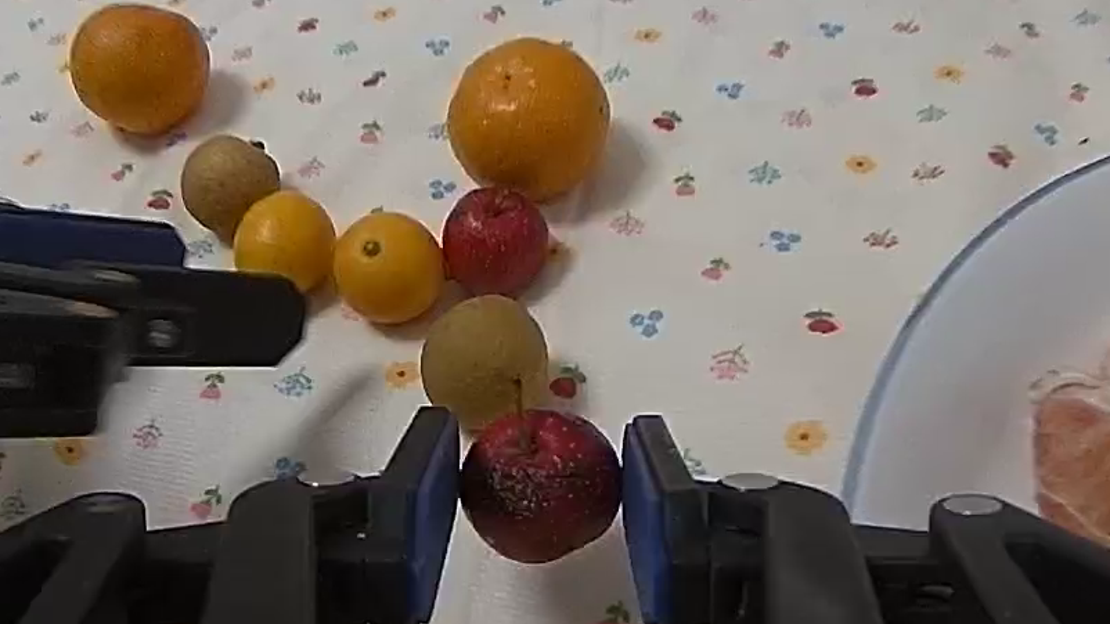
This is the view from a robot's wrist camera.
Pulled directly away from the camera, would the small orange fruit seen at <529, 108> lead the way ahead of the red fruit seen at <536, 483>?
yes
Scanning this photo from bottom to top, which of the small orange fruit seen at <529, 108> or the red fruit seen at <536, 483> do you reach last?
the small orange fruit
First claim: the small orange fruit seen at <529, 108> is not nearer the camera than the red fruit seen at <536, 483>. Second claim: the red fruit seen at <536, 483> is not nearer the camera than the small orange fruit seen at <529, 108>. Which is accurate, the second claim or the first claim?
the first claim
